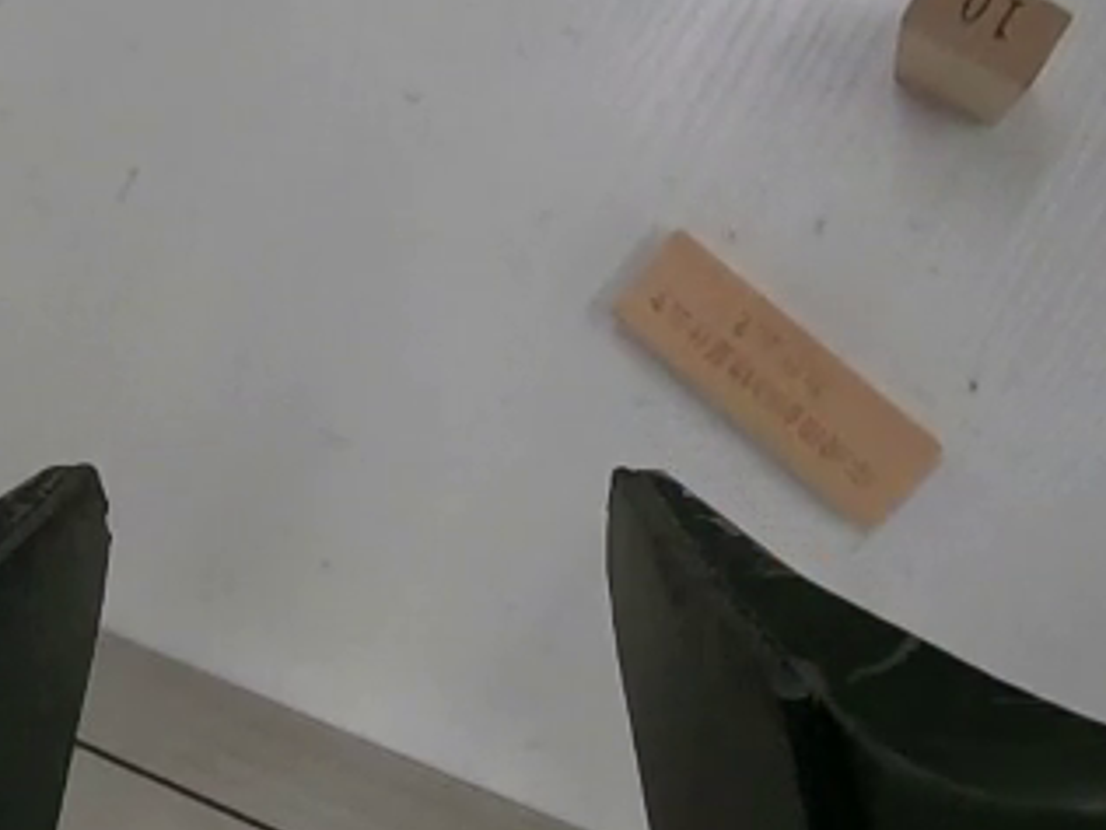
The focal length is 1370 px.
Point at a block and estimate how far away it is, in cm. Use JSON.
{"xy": [974, 47], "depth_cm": 23.0}
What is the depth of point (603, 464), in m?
0.329
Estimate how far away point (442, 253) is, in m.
0.339
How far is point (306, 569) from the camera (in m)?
0.356
